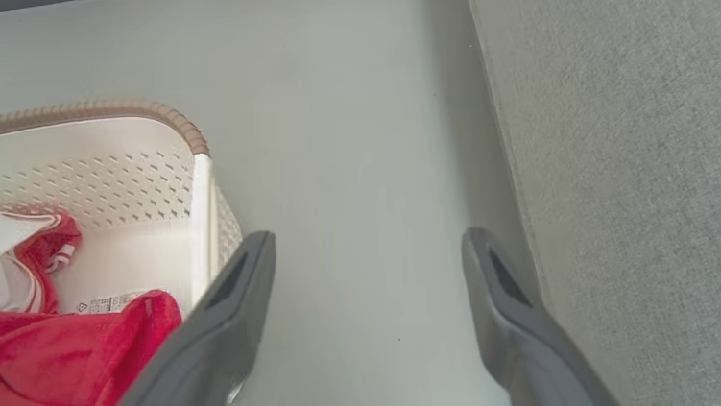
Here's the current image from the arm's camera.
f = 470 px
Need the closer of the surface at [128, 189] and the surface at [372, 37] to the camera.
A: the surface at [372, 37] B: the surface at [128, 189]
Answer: B
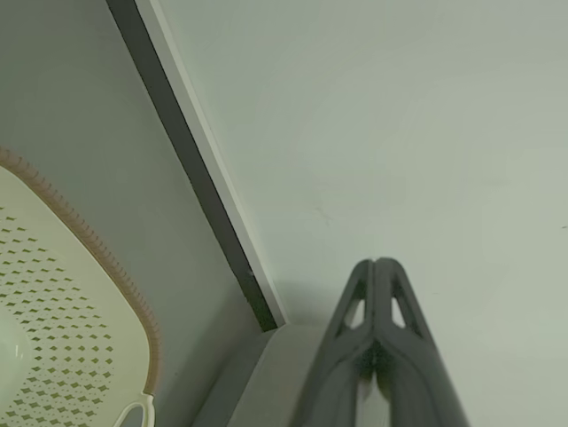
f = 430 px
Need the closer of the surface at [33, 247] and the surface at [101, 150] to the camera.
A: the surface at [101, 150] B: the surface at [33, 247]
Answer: B
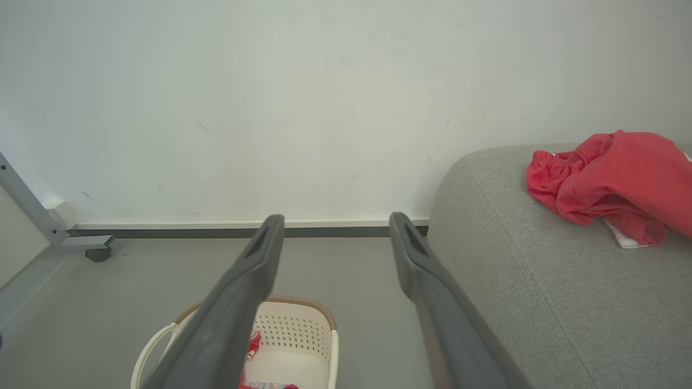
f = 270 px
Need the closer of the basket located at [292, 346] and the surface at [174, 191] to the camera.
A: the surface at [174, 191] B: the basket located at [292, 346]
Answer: B
